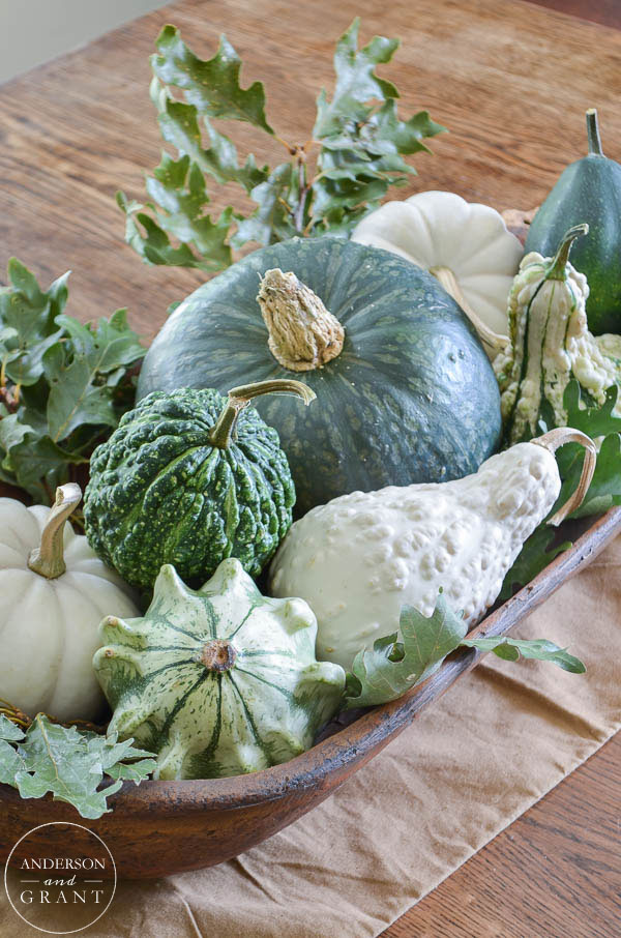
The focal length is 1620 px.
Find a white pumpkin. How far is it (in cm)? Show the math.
Position in the image: (451, 250)
Endpoints: (385, 204), (507, 289)
Span in the image = sqrt((507 - 385)^2 + (289 - 204)^2) = 149 px
Physical span ≈ 9.5 cm
Depth = focal length * physical span / span in the image = 1620 * 9.5 / 149 = 103.3 cm
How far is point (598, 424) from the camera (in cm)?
88.6
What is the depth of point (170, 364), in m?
0.888
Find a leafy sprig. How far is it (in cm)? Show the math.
Position in the image: (278, 189)
Endpoints: (117, 196), (424, 112)
Span in the image = sqrt((424 - 117)^2 + (196 - 112)^2) = 318 px
Physical span ≈ 21.1 cm
Depth = focal length * physical span / span in the image = 1620 * 21.1 / 318 = 107.5 cm
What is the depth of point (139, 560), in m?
0.799
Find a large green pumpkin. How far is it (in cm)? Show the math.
Position in the image: (359, 390)
Endpoints: (176, 310), (499, 424)
Span in the image = sqrt((499 - 176)^2 + (424 - 310)^2) = 343 px
Physical span ≈ 18.5 cm
Depth = focal length * physical span / span in the image = 1620 * 18.5 / 343 = 87.4 cm
